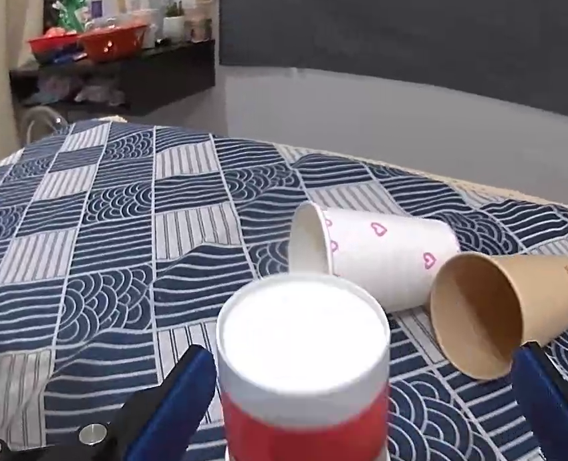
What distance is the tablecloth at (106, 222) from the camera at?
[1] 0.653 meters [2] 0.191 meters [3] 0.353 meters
3
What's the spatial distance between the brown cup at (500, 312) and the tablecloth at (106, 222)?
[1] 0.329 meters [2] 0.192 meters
1
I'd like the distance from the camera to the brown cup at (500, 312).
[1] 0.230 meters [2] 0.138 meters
1
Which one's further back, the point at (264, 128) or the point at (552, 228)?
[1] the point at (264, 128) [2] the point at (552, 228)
1
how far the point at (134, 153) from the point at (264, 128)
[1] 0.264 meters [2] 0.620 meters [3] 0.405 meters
2
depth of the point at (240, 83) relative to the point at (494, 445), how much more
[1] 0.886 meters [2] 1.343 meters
1
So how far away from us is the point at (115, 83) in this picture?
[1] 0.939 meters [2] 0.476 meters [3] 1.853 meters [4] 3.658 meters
1
